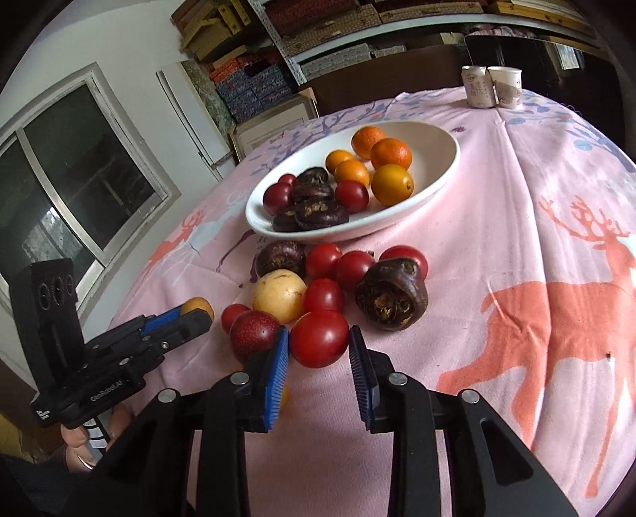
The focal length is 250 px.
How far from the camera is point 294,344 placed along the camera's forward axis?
0.118m

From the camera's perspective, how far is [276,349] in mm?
102

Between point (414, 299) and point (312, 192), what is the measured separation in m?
0.159

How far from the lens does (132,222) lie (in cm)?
106.6

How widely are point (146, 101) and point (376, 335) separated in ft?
5.532

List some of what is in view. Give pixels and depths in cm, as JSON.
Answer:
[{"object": "tomato", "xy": [319, 338], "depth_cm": 11.5}]

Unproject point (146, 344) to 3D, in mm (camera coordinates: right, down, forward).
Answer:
(-109, 46, 120)

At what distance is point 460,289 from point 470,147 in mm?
226

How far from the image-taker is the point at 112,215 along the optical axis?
1141 millimetres

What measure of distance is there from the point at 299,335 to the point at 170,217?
55.62 inches

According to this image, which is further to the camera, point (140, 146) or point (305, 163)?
point (140, 146)

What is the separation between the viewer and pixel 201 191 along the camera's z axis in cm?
136.6

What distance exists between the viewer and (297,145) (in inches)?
21.01

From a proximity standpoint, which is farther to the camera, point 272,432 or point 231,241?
point 231,241

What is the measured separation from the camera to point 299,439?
113mm

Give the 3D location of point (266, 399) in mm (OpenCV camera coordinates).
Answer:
(-18, 43, 72)

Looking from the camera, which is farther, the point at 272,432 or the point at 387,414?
the point at 272,432

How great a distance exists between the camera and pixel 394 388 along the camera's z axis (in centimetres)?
7.3
